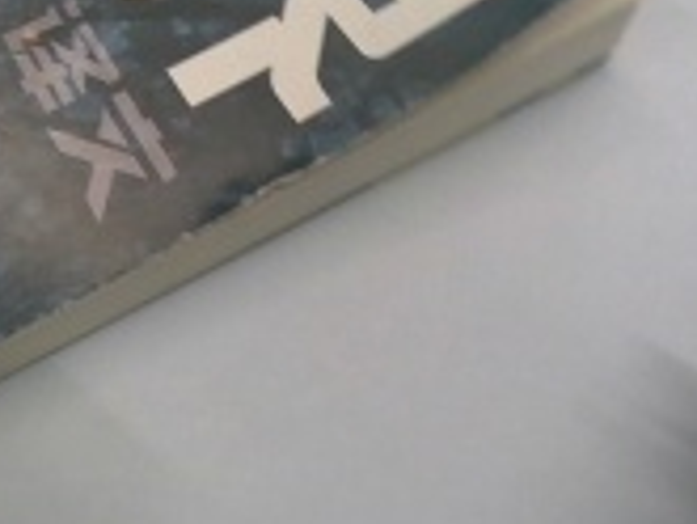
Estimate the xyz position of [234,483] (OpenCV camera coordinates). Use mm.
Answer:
(-12, 23, 96)

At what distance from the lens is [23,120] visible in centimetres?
10.4

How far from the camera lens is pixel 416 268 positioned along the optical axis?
10.8 centimetres

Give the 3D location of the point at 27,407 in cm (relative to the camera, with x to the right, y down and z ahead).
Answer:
(-3.1, 1.4, 8.6)

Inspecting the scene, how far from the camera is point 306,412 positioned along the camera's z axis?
10.0 centimetres

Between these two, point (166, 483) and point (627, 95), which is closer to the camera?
point (166, 483)

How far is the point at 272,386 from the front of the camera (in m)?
0.101

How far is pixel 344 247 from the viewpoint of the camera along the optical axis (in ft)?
0.354

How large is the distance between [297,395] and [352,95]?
35 millimetres

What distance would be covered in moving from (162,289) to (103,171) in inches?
0.63

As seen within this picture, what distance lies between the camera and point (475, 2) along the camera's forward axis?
0.113 meters

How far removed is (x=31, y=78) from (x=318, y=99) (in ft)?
0.113

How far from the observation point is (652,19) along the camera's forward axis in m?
0.124

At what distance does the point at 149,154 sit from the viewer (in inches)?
4.03

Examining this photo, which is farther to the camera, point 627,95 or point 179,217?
point 627,95

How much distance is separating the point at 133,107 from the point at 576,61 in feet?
0.179

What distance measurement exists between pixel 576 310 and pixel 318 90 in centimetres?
3.8

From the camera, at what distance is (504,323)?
0.347 ft

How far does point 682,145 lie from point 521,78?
0.021 metres

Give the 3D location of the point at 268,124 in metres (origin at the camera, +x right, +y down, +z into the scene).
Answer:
(-0.009, -0.016, 0.104)
